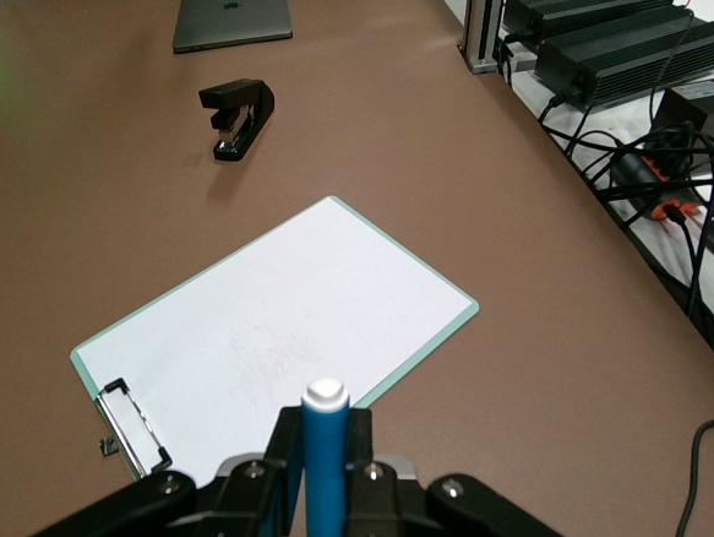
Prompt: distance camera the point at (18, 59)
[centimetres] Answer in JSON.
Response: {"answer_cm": 85.3}

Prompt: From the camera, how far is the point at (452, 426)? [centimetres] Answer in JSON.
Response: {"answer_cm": 36.6}

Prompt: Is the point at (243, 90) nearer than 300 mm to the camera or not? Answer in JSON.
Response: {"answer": false}

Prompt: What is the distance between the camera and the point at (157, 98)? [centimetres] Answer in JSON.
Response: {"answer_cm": 72.7}

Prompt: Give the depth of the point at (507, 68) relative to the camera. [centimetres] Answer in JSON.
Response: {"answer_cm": 73.1}

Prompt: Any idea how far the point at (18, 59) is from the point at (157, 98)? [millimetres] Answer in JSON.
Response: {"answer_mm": 350}

